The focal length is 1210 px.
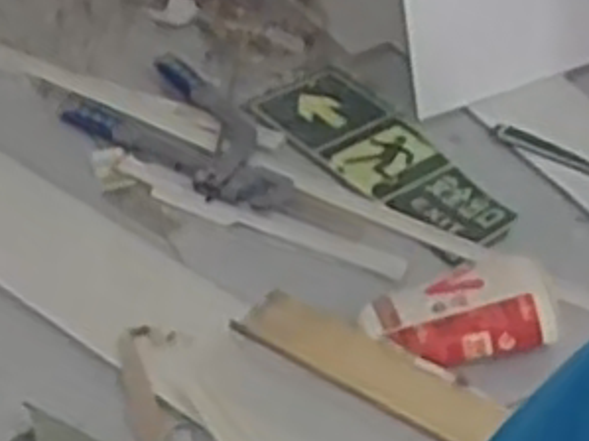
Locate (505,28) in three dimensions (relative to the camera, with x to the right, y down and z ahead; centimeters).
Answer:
(21.8, -19.8, 126.6)

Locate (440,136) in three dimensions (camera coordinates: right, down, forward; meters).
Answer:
(0.144, -0.082, 1.197)

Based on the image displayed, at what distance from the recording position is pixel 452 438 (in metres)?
0.857

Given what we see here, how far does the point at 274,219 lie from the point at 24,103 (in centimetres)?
33.5

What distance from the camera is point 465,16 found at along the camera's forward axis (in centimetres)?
126.2

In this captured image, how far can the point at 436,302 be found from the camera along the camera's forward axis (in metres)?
1.007

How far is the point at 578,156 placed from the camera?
112.5cm

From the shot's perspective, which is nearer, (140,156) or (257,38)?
(140,156)

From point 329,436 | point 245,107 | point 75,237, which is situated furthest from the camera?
point 245,107

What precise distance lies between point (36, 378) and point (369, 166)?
39.4 centimetres

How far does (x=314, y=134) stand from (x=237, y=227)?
6.71 inches

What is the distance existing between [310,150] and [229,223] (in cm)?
14.6

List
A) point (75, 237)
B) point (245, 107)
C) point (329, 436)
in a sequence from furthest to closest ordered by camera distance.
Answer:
1. point (245, 107)
2. point (75, 237)
3. point (329, 436)

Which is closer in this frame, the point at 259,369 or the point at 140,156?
the point at 259,369

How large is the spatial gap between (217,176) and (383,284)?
19.6 centimetres

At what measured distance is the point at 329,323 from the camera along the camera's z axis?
967mm

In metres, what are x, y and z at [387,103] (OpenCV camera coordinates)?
(0.097, -0.122, 1.273)

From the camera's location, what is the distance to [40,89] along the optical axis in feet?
4.295

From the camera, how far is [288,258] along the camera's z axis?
3.697 feet

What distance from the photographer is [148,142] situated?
1236 millimetres

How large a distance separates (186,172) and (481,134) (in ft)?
0.957

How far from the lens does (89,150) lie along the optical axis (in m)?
1.236
